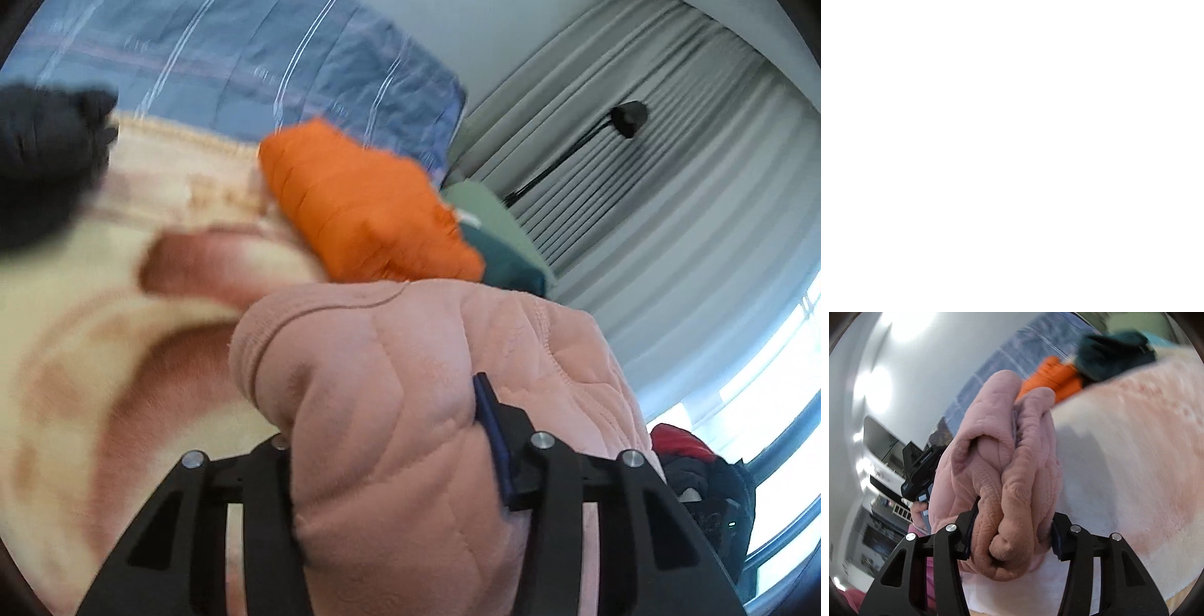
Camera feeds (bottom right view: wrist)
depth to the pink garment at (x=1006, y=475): 8 cm.
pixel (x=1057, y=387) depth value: 34 cm.
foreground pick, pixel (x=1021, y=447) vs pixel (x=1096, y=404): Pixel (x=1021, y=447).
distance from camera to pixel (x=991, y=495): 8 cm.
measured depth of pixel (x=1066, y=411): 31 cm.
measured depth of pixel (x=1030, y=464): 8 cm.
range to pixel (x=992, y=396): 9 cm.
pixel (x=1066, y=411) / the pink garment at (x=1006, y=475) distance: 29 cm.
